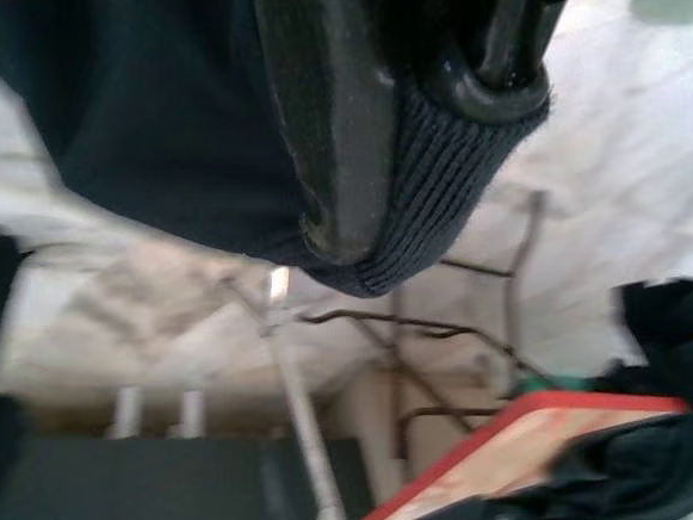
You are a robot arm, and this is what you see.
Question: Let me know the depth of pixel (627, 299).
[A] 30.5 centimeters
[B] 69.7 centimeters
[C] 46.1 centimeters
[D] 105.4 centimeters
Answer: B

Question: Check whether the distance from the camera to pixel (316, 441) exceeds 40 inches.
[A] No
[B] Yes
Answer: A

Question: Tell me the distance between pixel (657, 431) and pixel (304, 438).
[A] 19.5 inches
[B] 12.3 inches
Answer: A

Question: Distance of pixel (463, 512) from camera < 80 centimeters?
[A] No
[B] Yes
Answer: B

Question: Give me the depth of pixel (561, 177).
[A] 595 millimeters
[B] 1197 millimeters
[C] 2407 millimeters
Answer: B

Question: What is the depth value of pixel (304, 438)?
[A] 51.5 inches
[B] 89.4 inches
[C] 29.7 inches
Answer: C

